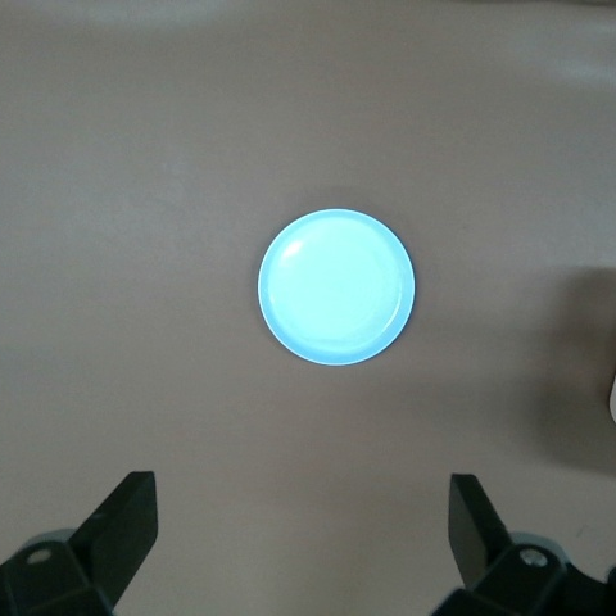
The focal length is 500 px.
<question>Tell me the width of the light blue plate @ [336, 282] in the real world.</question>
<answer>About 186 millimeters</answer>
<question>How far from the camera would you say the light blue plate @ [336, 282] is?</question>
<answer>About 604 millimeters</answer>
